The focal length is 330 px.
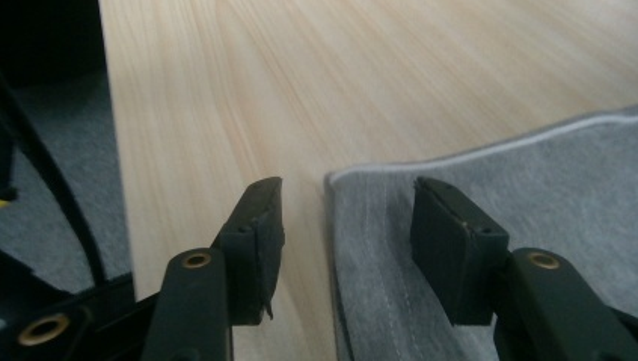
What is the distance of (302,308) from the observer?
0.105 meters

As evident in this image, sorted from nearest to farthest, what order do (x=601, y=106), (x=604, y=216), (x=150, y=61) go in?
(x=604, y=216)
(x=601, y=106)
(x=150, y=61)

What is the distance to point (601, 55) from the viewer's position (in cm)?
15.5

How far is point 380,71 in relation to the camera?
6.26 inches

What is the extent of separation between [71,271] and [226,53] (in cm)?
84.9

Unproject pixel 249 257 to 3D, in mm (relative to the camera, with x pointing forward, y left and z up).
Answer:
(70, 15, -17)

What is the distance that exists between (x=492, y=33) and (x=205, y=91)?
0.149 m

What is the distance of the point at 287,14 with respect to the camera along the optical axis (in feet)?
0.620

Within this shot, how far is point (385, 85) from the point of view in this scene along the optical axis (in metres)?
0.154

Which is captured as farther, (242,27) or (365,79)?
(242,27)

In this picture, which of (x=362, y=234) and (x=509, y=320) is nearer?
(x=509, y=320)

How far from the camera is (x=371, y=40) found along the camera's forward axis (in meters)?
0.172

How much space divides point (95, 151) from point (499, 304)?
107.9 cm

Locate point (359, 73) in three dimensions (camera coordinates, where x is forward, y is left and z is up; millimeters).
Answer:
(160, -20, 52)

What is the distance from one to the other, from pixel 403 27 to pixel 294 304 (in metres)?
0.150

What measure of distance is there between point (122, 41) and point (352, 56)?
0.133m

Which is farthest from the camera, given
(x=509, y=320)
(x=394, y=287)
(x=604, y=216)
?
(x=604, y=216)

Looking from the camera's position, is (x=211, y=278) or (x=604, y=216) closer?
(x=211, y=278)

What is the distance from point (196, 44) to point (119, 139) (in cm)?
6.9

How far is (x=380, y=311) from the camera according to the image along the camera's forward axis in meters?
0.085

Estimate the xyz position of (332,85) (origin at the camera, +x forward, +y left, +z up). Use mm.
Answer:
(156, -7, 45)

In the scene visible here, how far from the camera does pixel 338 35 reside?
17.6 cm

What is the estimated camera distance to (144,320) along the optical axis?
0.064 meters
